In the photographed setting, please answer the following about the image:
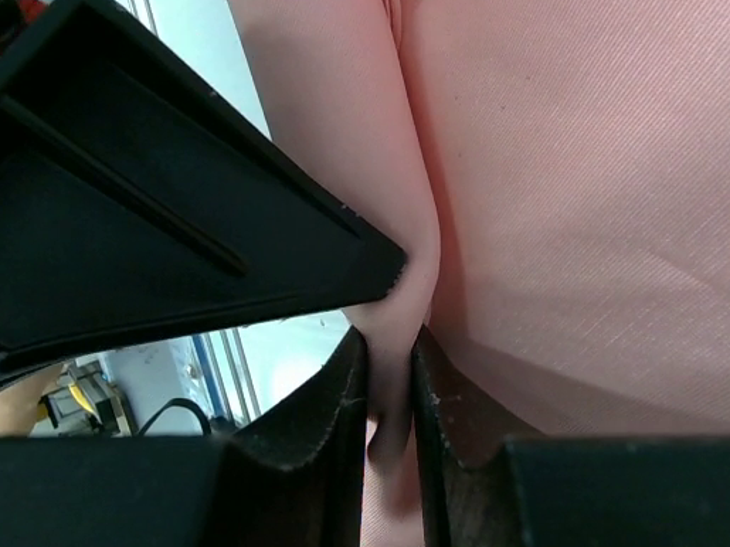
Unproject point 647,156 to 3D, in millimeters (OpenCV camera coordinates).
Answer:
(46, -19, 87)

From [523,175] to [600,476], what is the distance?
8.4cm

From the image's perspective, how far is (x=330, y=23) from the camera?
0.12 m

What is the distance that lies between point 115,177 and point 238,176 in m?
0.02

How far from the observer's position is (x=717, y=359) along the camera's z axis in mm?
87

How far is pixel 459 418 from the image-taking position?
0.09 meters

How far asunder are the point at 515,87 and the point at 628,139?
0.03 m

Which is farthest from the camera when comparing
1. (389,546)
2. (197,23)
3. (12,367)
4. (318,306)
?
(197,23)

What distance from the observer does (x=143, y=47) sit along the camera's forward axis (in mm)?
95

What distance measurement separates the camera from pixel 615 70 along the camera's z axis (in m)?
0.09

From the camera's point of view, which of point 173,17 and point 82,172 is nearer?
point 82,172

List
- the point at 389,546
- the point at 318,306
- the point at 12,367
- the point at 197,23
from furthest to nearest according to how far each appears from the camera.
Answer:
1. the point at 197,23
2. the point at 389,546
3. the point at 318,306
4. the point at 12,367

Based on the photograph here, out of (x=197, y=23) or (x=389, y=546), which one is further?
(x=197, y=23)

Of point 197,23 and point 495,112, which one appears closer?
point 495,112

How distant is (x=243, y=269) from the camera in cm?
11.0

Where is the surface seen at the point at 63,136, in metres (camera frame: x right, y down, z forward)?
(-0.051, -0.023, 0.095)

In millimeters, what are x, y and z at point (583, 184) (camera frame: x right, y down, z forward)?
(39, -16, 98)

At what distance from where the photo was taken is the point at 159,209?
102 millimetres

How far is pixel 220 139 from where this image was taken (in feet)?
0.36

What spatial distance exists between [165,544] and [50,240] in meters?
0.09

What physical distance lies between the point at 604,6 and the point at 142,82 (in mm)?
83

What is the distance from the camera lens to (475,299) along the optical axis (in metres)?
0.13

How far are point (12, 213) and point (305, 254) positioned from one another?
0.171ft
